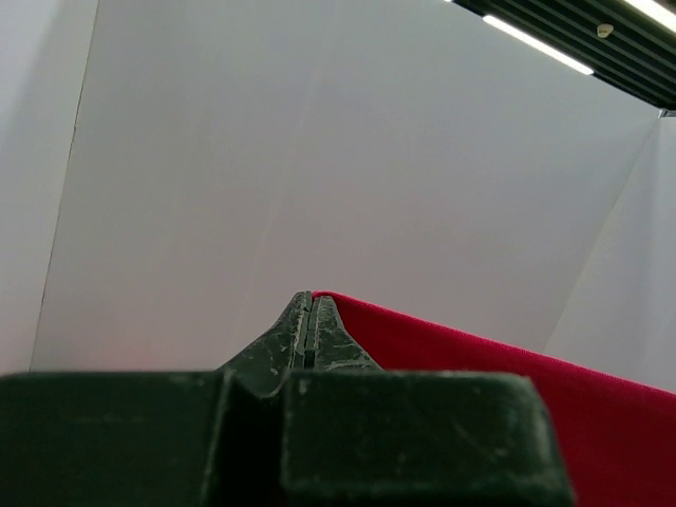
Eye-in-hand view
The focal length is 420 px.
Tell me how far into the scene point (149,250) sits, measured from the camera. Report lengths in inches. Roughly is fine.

32 inches

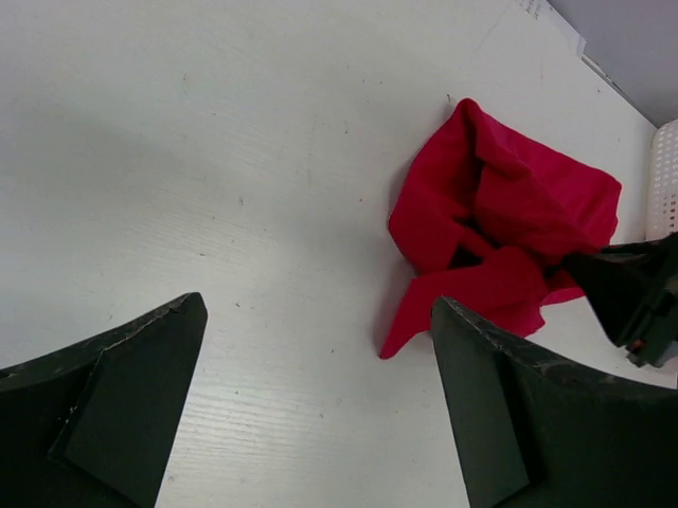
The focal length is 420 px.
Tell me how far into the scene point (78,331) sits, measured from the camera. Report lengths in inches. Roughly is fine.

11 inches

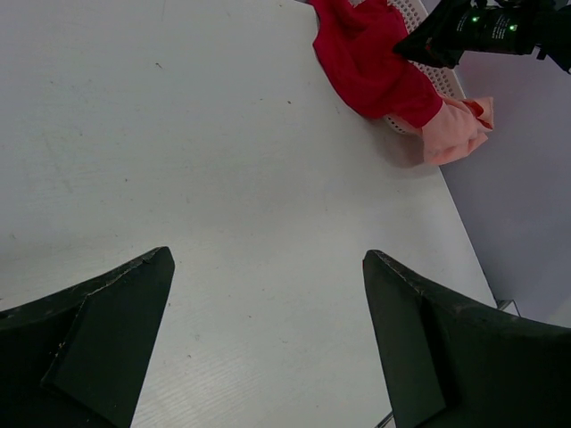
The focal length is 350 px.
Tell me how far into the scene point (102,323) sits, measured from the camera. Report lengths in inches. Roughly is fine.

4 inches

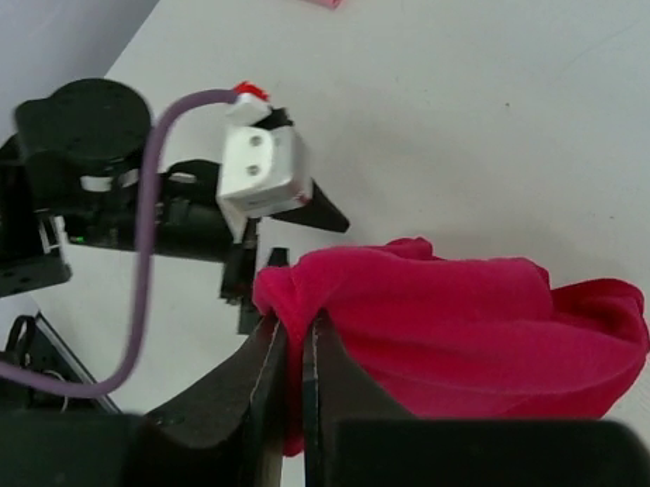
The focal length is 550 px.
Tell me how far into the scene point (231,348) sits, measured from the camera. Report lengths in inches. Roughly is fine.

24 inches

